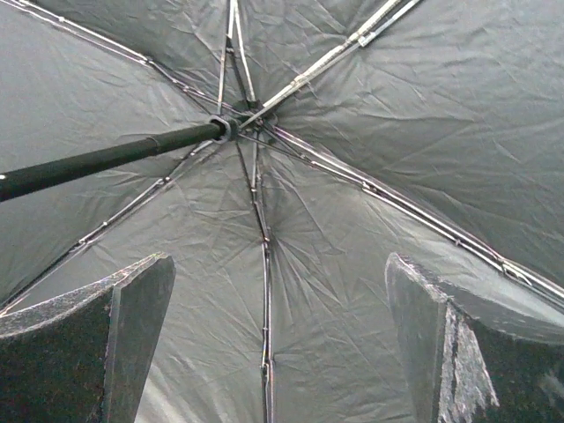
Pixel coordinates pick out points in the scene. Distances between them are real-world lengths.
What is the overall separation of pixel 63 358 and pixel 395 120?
0.253 meters

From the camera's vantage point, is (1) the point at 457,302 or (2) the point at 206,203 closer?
(1) the point at 457,302

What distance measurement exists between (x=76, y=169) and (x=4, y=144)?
28.6 centimetres

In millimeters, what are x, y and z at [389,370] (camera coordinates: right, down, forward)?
(94, 139, 328)

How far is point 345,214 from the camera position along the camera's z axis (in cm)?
31.7

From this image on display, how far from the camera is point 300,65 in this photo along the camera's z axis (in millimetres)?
295

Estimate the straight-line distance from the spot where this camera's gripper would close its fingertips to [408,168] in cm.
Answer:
17.6

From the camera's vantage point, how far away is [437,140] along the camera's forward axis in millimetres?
268

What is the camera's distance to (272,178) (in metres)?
0.336

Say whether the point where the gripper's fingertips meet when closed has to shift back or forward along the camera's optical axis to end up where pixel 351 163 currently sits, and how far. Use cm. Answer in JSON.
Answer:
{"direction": "forward", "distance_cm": 15.6}

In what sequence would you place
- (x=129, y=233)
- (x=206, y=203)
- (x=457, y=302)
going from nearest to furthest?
(x=457, y=302), (x=206, y=203), (x=129, y=233)

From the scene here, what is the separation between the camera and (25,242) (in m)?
0.408

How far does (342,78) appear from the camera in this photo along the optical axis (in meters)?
0.285

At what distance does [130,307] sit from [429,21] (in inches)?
9.65

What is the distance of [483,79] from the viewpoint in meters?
0.236

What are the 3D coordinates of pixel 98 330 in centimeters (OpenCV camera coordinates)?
(-4.5, 2.9, 9.4)

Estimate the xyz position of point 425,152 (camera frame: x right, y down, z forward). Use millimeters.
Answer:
(105, -43, 275)

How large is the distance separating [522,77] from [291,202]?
0.626ft

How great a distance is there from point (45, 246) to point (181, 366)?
19.1cm

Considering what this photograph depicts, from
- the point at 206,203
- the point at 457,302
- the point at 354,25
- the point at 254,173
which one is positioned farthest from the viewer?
the point at 206,203

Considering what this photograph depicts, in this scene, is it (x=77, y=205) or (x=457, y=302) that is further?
(x=77, y=205)

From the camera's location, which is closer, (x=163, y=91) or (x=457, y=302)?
(x=457, y=302)

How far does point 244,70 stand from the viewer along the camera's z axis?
12.28 inches

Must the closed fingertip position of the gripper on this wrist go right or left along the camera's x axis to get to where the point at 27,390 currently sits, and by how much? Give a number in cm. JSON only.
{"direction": "left", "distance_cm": 4.4}

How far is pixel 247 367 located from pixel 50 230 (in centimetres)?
24.8

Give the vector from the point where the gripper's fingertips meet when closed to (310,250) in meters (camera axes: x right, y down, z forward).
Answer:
(0.027, 0.015, 0.186)

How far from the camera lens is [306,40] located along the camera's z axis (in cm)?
28.6
